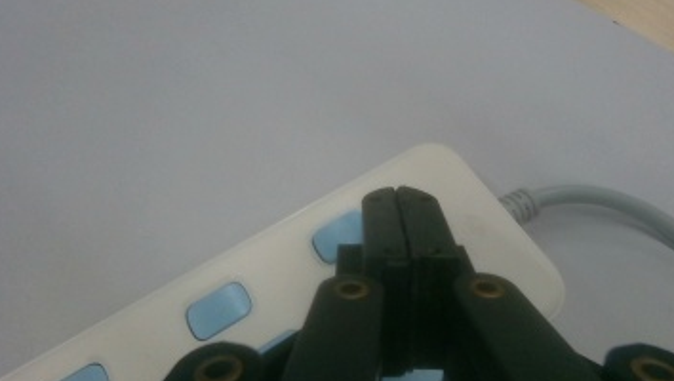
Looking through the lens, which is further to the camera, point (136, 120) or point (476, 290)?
point (136, 120)

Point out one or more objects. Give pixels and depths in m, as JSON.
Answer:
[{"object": "blue switch", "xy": [337, 233], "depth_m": 0.131}]

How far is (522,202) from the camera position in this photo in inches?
5.68

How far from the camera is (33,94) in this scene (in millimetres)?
199

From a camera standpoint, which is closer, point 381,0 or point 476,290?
point 476,290

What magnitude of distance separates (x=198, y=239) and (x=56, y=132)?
0.087 meters

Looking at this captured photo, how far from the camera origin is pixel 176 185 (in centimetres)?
17.5

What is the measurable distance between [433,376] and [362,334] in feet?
0.207

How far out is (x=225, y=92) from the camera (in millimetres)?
196

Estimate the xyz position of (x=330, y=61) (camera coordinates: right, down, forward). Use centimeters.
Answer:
(-0.3, -6.3, 20.3)

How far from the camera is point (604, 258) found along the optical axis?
155 millimetres

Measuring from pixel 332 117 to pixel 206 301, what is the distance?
0.099 metres

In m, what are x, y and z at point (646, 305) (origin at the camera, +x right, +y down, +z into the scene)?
(0.115, 0.043, 0.146)

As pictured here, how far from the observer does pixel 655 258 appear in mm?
154

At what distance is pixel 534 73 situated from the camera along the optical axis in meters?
0.197

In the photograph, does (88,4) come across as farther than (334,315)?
Yes

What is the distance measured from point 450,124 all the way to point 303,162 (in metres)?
0.068

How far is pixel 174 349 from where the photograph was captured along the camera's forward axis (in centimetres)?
11.7
